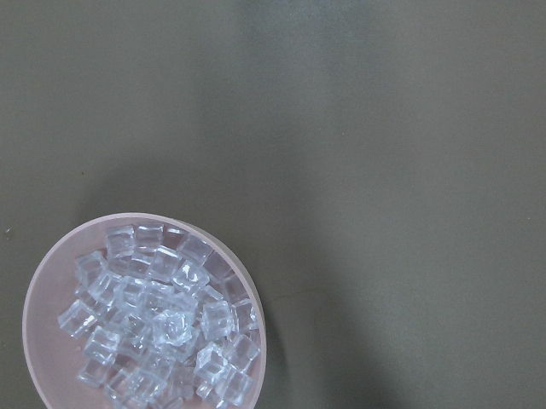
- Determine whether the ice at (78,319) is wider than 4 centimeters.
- No
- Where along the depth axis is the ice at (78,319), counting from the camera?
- 35 centimeters
